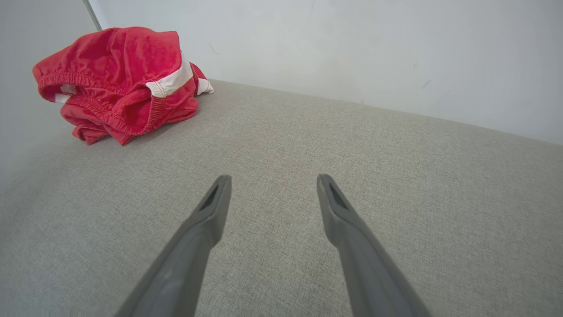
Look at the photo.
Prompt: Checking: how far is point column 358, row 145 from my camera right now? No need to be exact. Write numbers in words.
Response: Twenty-seven centimetres

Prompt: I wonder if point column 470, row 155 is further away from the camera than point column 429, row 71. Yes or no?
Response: No

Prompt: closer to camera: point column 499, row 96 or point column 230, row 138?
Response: Point column 230, row 138

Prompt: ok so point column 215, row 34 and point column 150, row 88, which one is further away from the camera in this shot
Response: Point column 215, row 34

